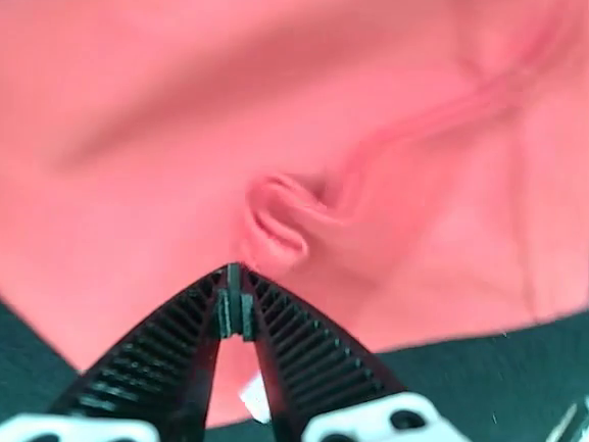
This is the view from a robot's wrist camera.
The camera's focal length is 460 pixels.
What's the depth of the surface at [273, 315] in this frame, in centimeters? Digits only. 11.6
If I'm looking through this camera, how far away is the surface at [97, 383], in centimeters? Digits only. 8.6
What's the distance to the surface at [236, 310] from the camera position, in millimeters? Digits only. 130
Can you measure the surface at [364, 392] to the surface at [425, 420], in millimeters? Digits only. 13
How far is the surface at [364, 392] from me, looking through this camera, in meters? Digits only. 0.089
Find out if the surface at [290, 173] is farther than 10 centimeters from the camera Yes.
